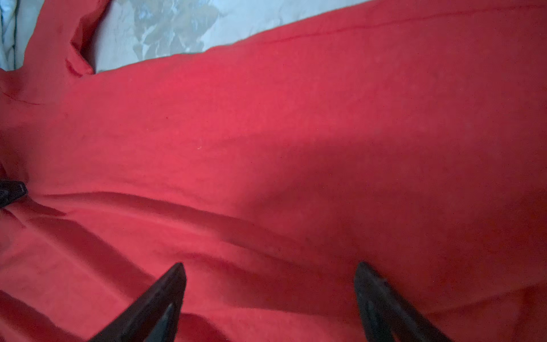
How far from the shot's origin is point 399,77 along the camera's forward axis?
3.78 inches

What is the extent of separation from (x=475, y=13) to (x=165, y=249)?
0.22m

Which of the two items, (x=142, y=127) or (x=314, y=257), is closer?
(x=314, y=257)

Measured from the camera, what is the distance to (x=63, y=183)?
0.655 ft

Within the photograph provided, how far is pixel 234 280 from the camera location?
0.390 feet

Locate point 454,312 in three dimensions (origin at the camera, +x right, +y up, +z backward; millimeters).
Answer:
(79, -57, -82)

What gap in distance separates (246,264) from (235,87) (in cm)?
10.8

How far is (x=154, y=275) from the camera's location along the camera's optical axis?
14.4 centimetres

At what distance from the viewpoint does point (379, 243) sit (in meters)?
0.09

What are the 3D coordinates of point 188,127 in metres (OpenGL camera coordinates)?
(-0.062, 0.030, -0.146)

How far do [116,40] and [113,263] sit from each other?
7.96 inches

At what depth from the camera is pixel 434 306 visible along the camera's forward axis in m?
0.08

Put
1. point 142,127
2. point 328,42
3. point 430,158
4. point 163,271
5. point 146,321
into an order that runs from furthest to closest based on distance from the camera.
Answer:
1. point 142,127
2. point 163,271
3. point 328,42
4. point 430,158
5. point 146,321

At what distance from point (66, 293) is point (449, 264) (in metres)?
0.29

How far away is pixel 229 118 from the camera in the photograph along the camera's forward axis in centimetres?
13.3

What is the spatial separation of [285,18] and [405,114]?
0.09 metres

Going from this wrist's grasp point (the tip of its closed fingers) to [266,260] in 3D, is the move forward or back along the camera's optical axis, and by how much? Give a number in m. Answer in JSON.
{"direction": "forward", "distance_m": 0.020}

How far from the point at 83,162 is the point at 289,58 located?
0.22 m

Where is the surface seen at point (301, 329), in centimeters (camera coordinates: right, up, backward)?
(1.7, -8.0, -10.2)

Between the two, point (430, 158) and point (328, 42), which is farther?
point (328, 42)

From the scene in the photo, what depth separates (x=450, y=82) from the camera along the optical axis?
3.47 inches

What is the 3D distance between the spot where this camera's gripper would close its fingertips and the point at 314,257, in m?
0.03

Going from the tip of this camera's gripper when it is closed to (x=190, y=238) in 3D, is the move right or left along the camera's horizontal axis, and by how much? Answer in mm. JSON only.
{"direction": "left", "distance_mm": 55}

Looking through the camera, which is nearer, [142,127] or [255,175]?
[255,175]

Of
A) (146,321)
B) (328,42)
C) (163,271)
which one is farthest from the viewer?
(163,271)

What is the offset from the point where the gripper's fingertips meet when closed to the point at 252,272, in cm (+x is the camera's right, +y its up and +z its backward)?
(-1.0, -0.8, -2.2)

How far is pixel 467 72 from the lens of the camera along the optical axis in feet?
0.28
